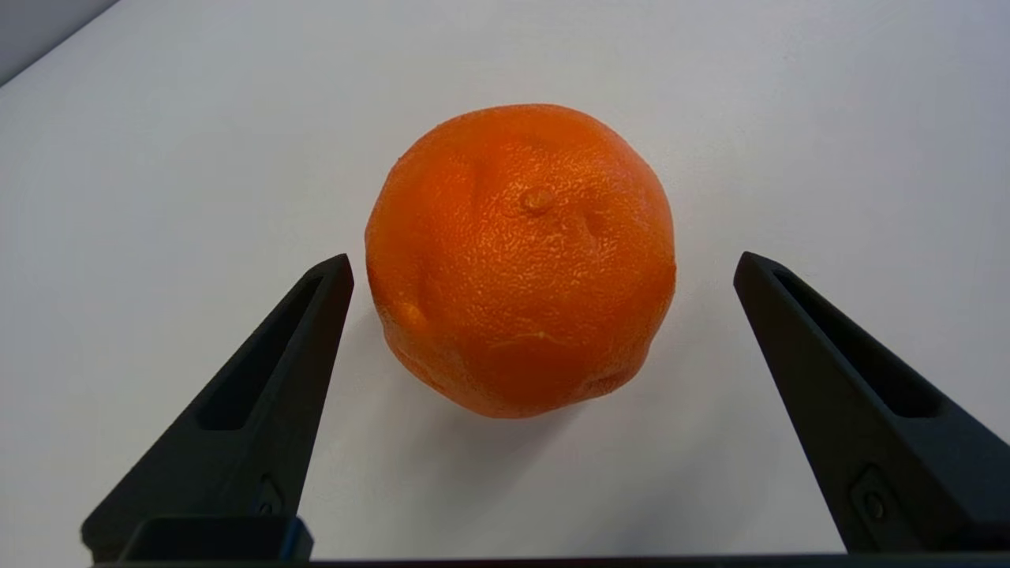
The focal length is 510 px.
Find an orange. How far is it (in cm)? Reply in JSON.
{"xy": [521, 259], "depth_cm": 9.5}
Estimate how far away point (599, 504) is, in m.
0.160
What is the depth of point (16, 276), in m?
0.167
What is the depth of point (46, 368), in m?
0.162
